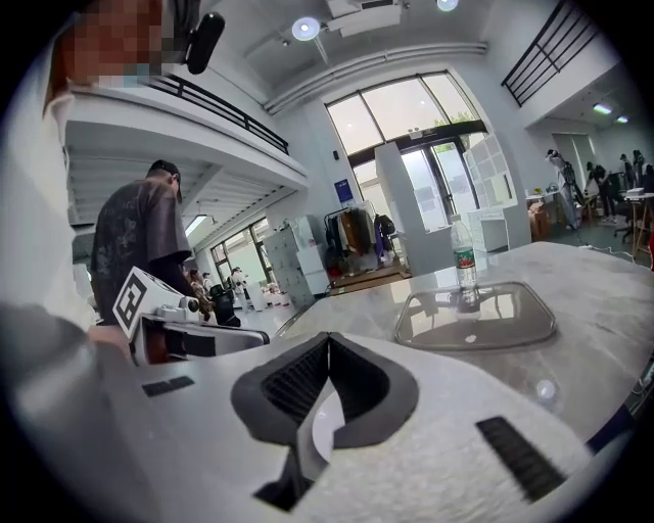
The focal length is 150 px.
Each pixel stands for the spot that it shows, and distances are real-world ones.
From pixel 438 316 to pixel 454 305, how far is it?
0.06 meters

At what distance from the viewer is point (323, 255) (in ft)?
10.12

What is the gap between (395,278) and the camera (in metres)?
2.17

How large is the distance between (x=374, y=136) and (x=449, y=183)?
6.469 ft

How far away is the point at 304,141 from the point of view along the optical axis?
3.17 metres

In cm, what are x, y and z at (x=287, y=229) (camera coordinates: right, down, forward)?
(-88.7, -56.6, 320.4)

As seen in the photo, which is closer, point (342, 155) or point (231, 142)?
point (231, 142)

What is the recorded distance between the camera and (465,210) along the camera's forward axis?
8.525ft

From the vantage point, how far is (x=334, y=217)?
9.558 ft

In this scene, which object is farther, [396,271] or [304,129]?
[304,129]

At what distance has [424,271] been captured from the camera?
66.54 inches

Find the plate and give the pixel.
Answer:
[322,428]

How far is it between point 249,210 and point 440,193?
4703 mm

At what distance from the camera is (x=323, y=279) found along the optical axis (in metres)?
3.04

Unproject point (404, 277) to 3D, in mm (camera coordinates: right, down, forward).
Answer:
(1087, 315, 2082)

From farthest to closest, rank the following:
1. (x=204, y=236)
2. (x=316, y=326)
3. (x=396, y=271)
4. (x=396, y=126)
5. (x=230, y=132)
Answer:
1. (x=204, y=236)
2. (x=396, y=126)
3. (x=396, y=271)
4. (x=230, y=132)
5. (x=316, y=326)

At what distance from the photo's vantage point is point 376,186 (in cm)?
323.7

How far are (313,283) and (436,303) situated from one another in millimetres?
2887
